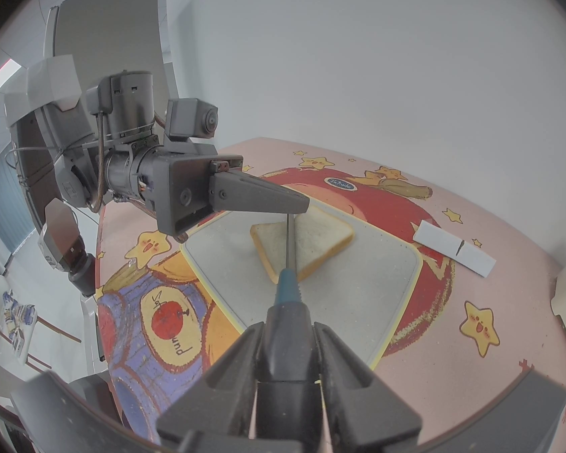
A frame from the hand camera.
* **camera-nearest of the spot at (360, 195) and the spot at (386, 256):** spot at (386, 256)
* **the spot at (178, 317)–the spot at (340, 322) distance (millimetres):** 151
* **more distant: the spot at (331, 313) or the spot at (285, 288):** spot at (331, 313)
